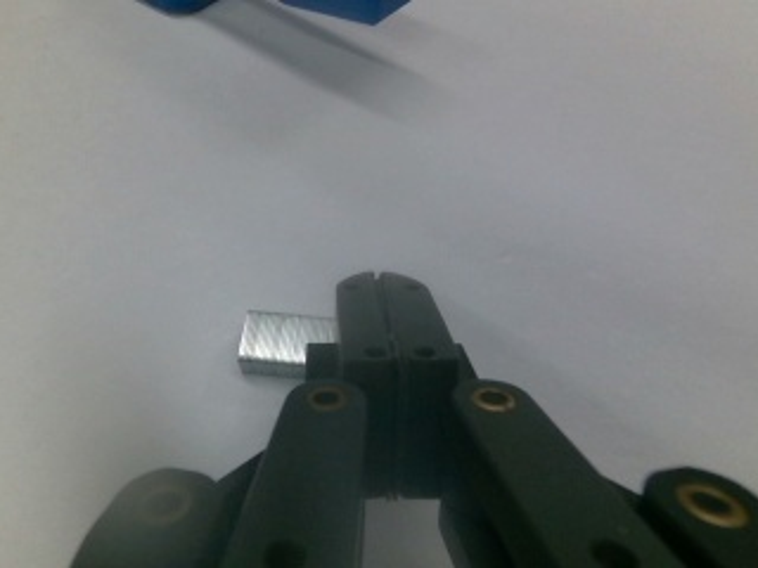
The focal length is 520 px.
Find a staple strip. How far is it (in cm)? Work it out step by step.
Location: (285, 344)
Edges: (283, 377), (289, 314)
Size in the image = sqrt((289 - 283)^2 + (377 - 314)^2) = 63 px
Actual size ≈ 1.6 cm
Distance = focal length * actual size / size in the image = 520 * 1.6 / 63 = 13.2 cm
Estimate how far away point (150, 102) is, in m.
0.171
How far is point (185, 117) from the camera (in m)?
0.167
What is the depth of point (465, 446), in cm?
6.5
